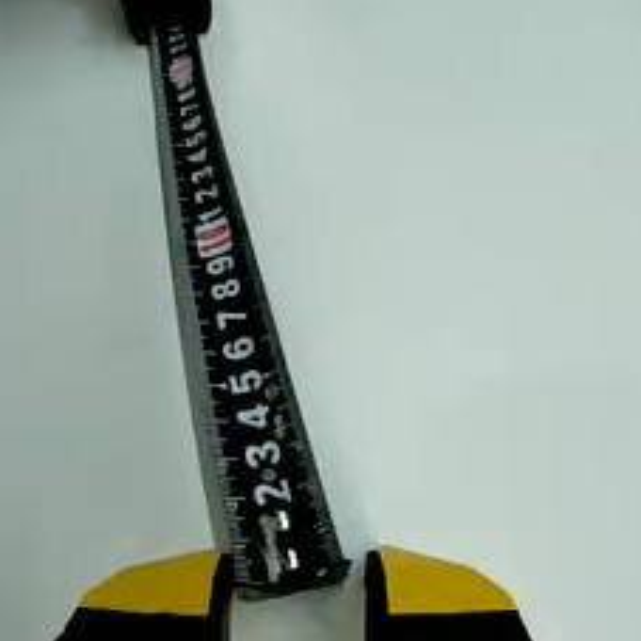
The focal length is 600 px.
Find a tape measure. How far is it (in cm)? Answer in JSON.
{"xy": [244, 405], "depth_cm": 14.6}
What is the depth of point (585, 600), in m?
0.120
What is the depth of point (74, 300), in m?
0.184
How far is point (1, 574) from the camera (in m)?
0.128
